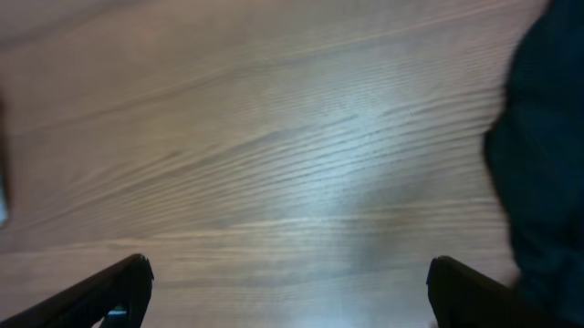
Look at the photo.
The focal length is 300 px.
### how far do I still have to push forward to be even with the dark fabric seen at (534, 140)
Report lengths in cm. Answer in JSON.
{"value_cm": 21.5}

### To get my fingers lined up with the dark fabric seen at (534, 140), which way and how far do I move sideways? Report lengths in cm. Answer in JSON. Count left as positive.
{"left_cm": -25.1}

